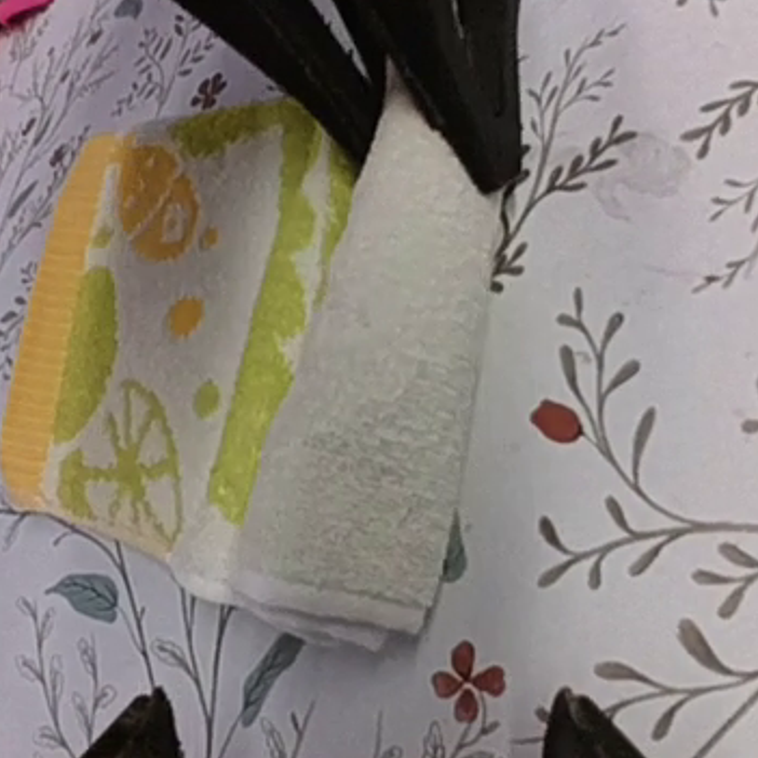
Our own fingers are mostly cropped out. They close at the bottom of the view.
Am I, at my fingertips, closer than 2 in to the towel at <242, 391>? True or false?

False.

